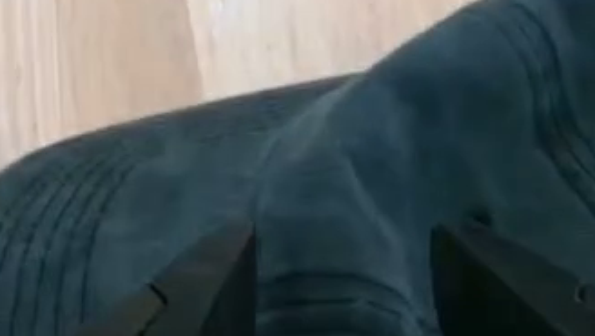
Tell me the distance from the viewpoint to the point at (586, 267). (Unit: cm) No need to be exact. 14 centimetres.
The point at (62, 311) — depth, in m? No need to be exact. 0.13 metres.
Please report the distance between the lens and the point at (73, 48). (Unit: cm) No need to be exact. 21 centimetres.
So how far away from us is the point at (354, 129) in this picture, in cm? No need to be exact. 13 centimetres.
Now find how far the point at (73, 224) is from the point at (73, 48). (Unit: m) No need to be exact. 0.09 metres.
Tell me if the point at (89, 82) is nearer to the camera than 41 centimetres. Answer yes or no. Yes.
